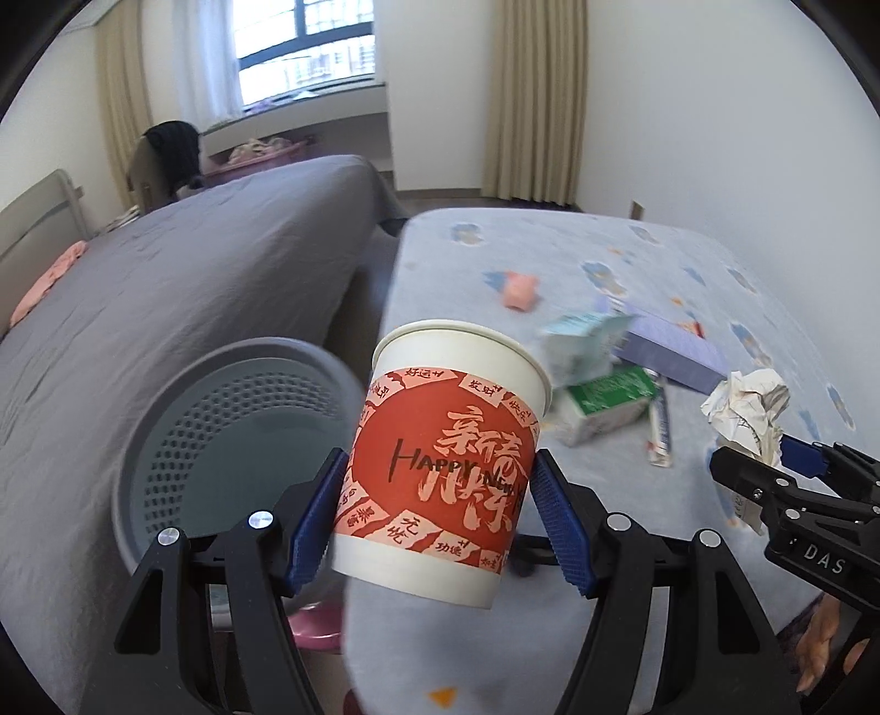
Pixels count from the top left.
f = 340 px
For my lab report, what is the width of the paper cup? No need to be exact.
about 53 mm
Between the grey bin and the paper cup, which is at greater depth?
the grey bin
